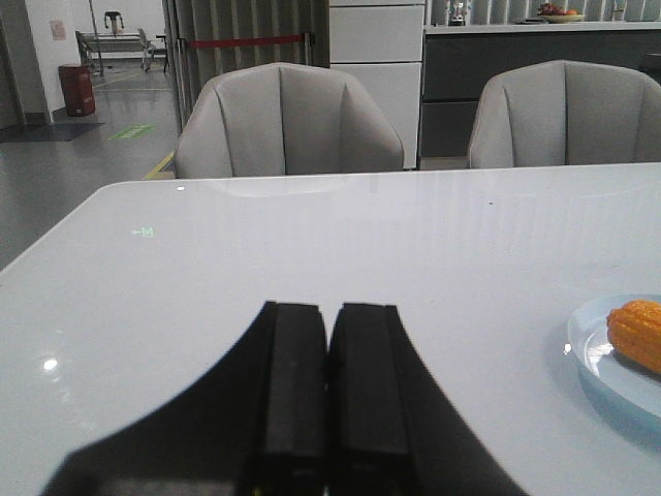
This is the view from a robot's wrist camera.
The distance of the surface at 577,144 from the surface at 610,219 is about 47.1 centimeters.
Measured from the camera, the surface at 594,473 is 30.6 centimeters away.
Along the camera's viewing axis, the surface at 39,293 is 52.8 centimeters out.
